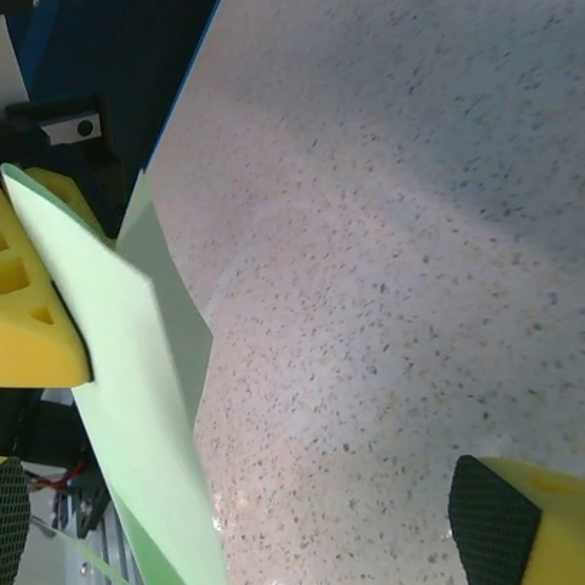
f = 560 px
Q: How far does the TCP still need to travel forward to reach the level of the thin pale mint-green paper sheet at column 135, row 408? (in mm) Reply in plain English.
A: Something like 29mm.
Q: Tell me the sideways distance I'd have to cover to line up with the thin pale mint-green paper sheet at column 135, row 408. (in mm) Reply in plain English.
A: Close to 22mm to the left.
